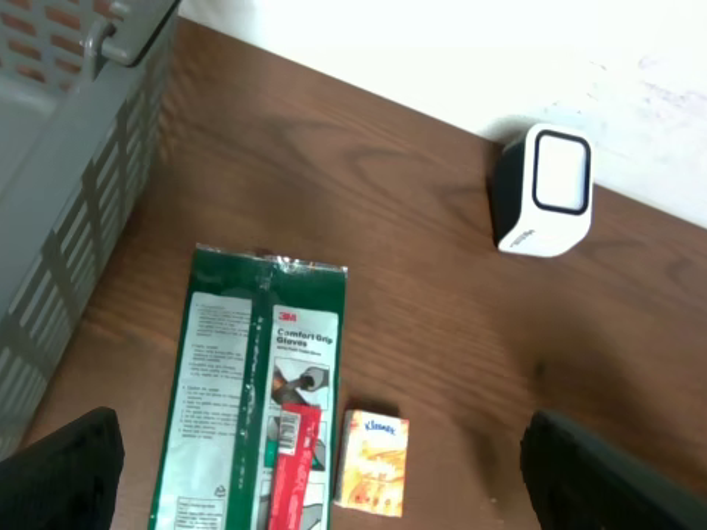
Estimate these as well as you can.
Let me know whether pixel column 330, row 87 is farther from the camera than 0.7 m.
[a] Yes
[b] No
b

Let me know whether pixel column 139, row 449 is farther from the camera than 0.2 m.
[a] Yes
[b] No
a

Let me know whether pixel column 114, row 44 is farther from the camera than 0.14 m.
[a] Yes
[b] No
a

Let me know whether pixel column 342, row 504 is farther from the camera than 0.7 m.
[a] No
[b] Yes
a

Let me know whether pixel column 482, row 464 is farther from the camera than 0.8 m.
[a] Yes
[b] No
b

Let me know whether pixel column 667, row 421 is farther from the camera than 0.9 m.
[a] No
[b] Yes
a

